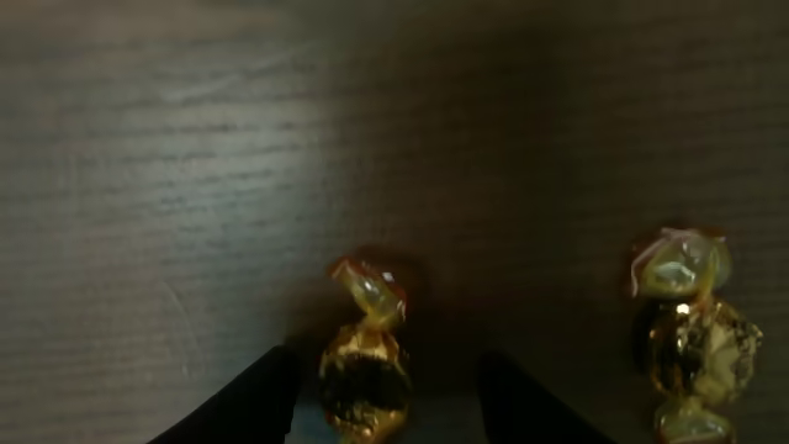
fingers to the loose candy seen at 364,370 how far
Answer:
About 1.6 centimeters
